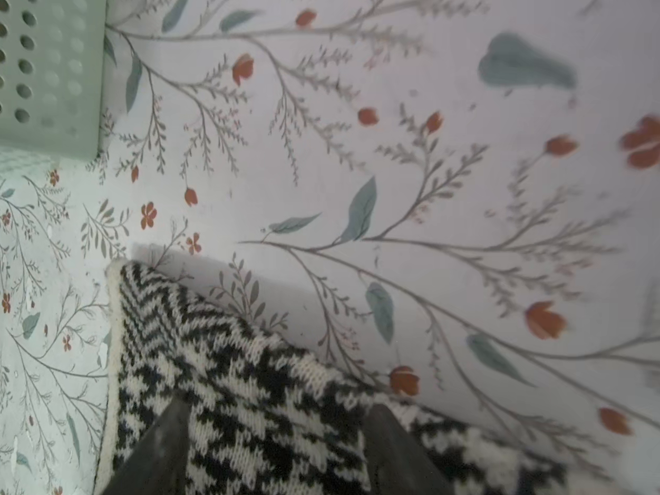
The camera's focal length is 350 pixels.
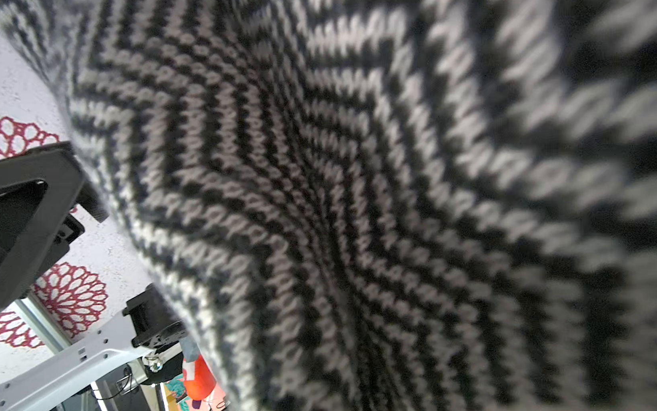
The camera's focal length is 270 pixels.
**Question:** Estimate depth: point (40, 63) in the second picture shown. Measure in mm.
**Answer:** Point (40, 63) in the second picture shown sits about 60 millimeters away.

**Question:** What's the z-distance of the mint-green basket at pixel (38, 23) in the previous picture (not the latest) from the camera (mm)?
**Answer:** Close to 194 millimeters.

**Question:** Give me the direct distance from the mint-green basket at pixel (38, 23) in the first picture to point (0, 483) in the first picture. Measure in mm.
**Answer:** Roughly 357 millimeters.

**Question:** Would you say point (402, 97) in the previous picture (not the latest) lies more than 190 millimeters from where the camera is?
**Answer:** no

